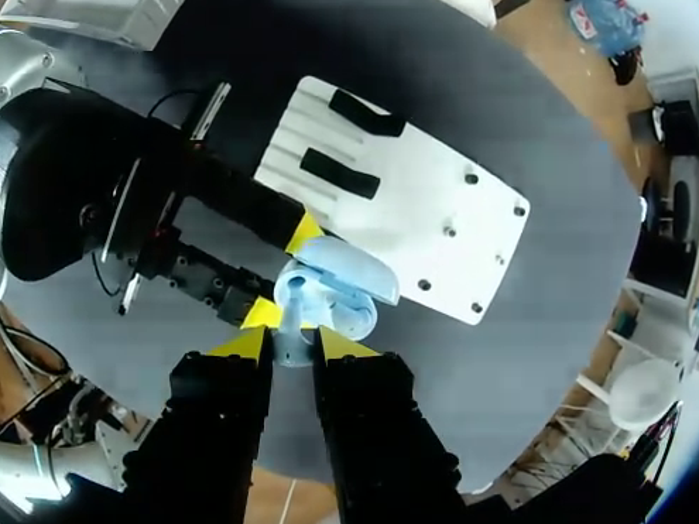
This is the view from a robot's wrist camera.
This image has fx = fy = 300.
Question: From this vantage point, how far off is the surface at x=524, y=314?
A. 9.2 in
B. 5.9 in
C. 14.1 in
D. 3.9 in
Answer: C

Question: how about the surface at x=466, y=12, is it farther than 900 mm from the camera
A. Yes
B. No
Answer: B

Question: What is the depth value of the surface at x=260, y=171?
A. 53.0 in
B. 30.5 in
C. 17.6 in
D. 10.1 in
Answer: D

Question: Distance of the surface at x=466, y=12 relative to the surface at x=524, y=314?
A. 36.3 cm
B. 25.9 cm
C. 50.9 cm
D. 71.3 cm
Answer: C

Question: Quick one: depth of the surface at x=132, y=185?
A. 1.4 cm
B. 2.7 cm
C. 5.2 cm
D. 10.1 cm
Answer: D

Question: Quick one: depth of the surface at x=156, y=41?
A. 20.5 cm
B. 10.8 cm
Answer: A

